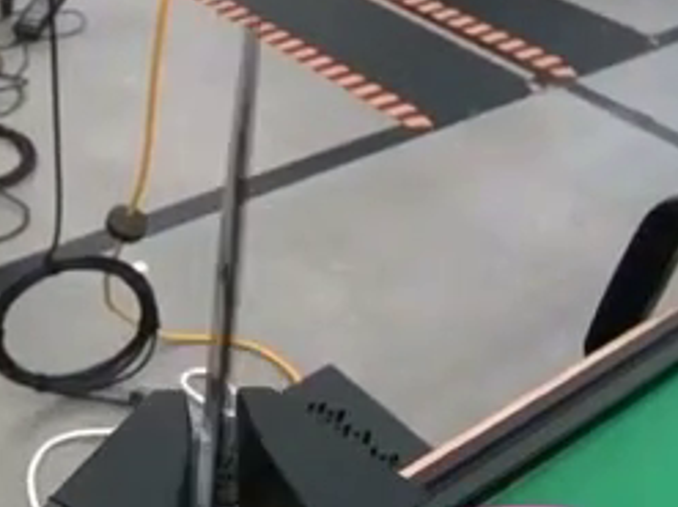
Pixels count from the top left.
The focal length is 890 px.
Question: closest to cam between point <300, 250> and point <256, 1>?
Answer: Point <300, 250>.

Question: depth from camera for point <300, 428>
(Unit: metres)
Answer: 0.09 meters.

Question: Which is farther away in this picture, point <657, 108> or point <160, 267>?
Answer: Point <657, 108>.

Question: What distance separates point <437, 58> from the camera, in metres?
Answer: 2.74 meters.

